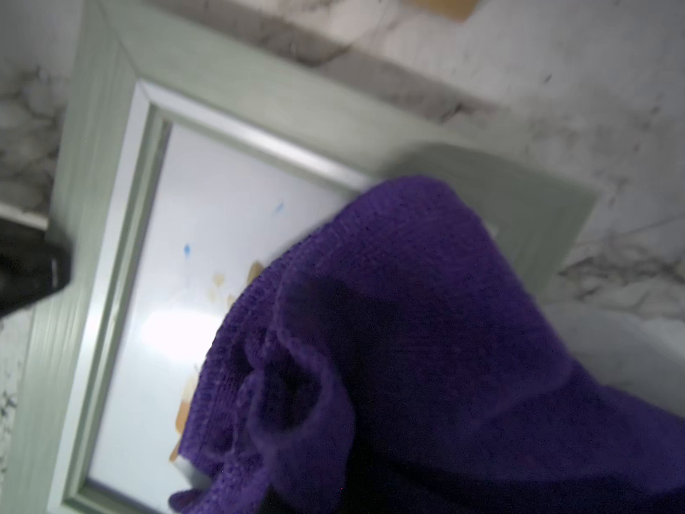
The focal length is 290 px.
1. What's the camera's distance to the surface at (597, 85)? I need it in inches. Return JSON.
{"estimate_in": 3.3}
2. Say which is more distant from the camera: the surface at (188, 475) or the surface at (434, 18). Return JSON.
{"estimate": "surface at (188, 475)"}
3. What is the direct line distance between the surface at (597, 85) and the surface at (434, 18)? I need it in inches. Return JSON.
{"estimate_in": 1.9}
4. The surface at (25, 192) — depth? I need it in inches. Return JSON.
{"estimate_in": 4.1}
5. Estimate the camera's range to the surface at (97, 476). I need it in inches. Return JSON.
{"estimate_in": 4.6}
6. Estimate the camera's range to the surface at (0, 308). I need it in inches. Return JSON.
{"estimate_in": 3.1}
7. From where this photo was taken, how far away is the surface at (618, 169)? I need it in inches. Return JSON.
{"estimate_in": 3.5}
